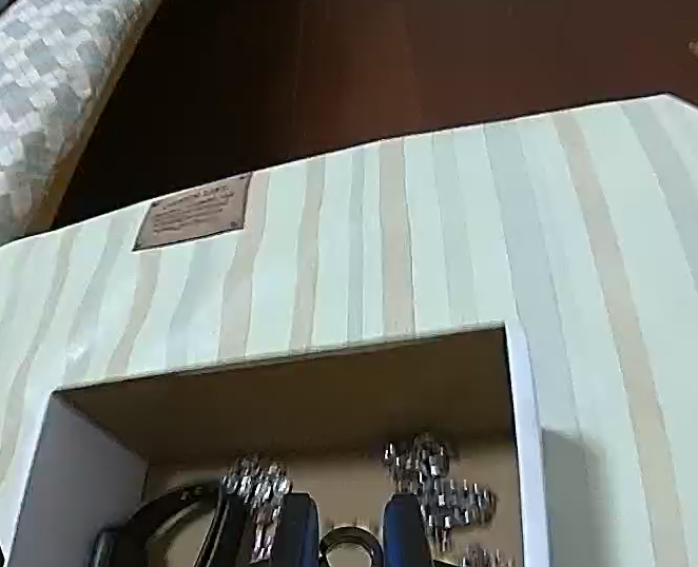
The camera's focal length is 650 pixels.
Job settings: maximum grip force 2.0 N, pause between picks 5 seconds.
Estimate the distance between the camera and the open cardboard box at pixel [530, 434]. Answer in a sentence.
The camera is 16.0 cm from the open cardboard box at pixel [530, 434].
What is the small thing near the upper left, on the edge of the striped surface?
It is a small brown rectangular label with lines of text on it.
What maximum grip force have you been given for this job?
The maximum grip force is 2.0 N.
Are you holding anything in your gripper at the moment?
No clearly held object can be seen between the dark fingers at the bottom of the picture.
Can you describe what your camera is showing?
An open box with shiny metallic pieces and a curved black object inside sits on a pale striped surface, with dark brown wood beyond it and the gripper's dark fingers at the bottom.
Depth reading at pixel [125, 541]? Tell me briefly.
Pixel [125, 541] sits about 23.3 cm away.
